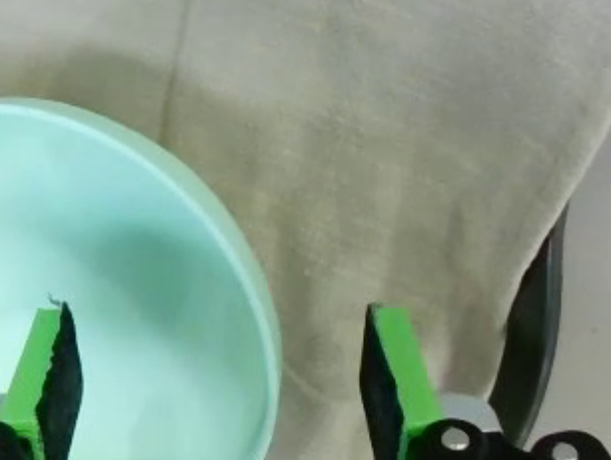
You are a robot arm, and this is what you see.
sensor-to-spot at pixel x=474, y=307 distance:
18.3 centimetres.
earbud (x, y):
Not in this picture.
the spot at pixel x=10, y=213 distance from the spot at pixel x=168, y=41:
6.0 centimetres.
